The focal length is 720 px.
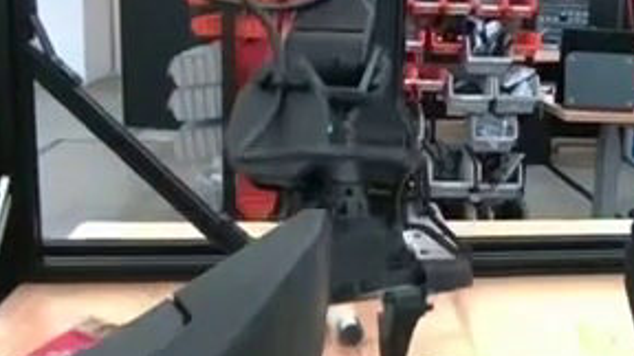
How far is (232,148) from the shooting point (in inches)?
16.66

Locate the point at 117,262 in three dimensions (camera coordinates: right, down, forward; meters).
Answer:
(-0.195, 0.082, 0.751)

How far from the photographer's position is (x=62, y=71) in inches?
27.31

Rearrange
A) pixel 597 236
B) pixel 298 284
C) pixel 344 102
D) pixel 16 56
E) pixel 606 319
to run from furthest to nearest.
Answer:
pixel 597 236 > pixel 16 56 > pixel 606 319 > pixel 344 102 > pixel 298 284

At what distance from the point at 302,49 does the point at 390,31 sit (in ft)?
0.25

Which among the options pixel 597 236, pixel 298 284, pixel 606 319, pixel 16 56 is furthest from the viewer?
pixel 597 236

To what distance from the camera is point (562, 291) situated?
0.70 meters

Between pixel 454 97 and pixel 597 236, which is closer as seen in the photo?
pixel 597 236

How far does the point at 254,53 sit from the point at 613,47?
1.26 m

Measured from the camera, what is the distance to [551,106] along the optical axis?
2244 mm

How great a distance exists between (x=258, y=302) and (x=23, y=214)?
70.2 centimetres

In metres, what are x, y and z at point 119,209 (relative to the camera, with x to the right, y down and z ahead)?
(-0.859, 0.132, 3.317)

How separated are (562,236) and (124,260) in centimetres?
47.9

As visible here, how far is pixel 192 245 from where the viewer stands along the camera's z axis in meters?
0.79

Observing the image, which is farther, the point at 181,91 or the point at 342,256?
the point at 181,91

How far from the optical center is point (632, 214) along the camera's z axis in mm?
3238

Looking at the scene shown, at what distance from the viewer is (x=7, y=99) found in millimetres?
691

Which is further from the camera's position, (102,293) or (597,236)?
(597,236)

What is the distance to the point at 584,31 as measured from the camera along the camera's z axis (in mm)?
2162

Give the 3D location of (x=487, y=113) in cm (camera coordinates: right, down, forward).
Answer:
(56.0, -21.2, 226.9)

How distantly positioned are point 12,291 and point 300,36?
0.40 meters

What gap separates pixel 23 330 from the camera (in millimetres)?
648
